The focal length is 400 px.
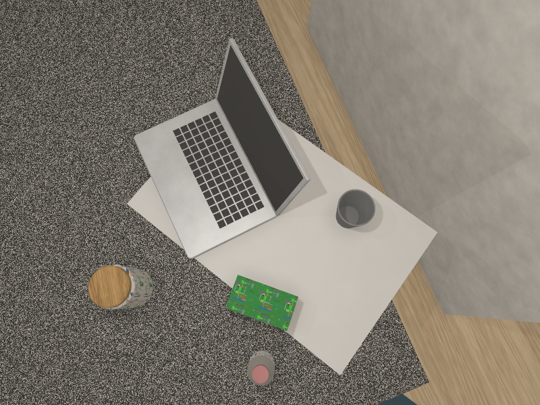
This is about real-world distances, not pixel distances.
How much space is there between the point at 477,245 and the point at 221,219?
706 mm

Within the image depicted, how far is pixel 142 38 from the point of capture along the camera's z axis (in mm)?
1013

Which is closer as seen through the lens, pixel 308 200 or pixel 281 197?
pixel 281 197

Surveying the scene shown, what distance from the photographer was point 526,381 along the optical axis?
141.8 centimetres

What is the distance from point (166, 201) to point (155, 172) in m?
0.075

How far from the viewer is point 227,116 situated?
3.049 ft

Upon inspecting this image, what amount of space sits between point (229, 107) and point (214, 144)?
0.093 m

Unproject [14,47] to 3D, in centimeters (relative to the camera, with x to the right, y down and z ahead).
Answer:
(-65.0, -39.4, 100.8)

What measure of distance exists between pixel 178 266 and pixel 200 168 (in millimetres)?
229

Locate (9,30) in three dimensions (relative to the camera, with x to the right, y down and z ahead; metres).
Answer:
(-0.672, -0.442, 1.020)

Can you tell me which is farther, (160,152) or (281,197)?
(160,152)

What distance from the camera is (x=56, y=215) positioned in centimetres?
90.6

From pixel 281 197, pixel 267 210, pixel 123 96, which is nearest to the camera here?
pixel 281 197

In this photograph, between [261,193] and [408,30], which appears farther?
[408,30]

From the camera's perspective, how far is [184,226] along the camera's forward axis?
2.908 ft

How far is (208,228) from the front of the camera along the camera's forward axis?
885mm

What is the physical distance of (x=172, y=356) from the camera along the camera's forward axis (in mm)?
834

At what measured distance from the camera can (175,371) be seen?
82.7cm

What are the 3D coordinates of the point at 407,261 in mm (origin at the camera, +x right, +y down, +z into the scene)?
(305, 131, 878)

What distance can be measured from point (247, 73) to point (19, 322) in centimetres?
71.5

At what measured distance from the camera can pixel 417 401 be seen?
1.404 metres

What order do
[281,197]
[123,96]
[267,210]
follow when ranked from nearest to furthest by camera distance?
[281,197]
[267,210]
[123,96]
